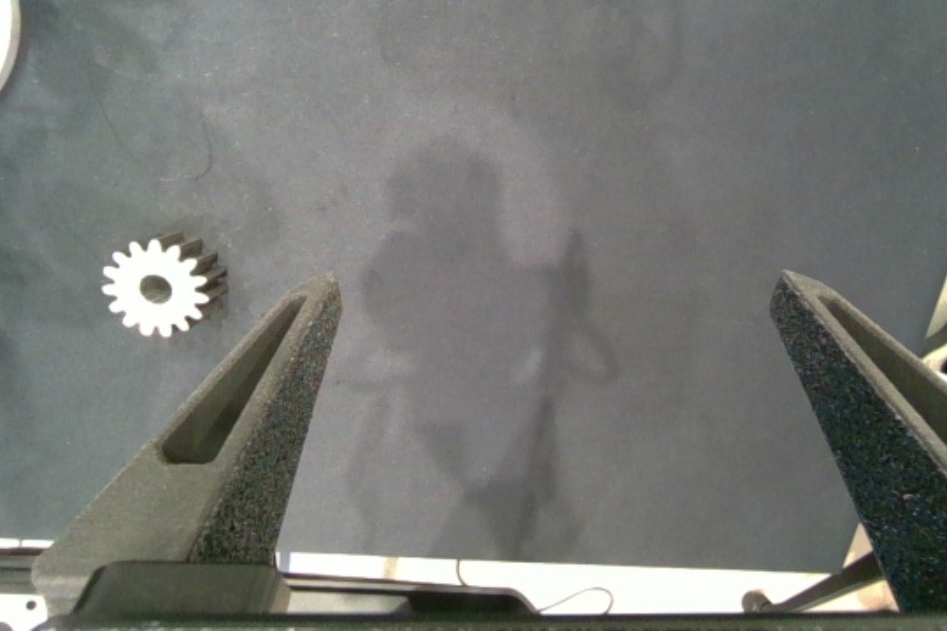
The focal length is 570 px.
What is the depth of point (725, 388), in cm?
37.2
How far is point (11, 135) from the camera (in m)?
0.285
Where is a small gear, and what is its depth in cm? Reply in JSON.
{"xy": [167, 286], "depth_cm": 29.8}
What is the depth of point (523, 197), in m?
0.322
